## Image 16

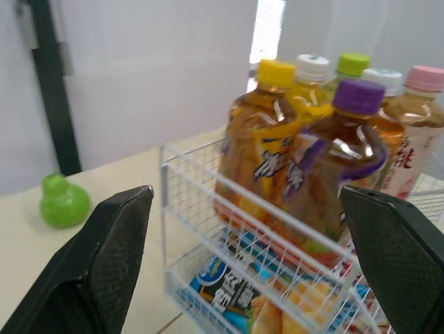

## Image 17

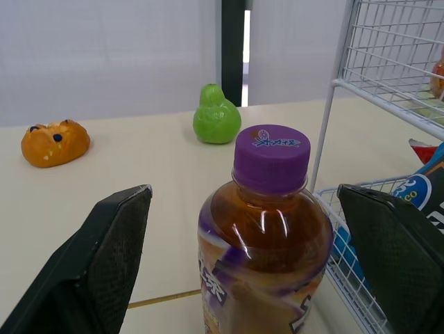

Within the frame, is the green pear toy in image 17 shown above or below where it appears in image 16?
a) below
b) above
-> b
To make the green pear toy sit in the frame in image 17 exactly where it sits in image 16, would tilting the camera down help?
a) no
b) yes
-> a
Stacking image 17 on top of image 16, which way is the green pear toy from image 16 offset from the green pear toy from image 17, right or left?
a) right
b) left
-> b
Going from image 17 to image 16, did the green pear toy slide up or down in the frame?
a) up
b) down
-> b
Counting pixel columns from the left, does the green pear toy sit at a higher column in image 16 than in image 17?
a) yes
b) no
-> b
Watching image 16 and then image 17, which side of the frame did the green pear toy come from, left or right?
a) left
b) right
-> a
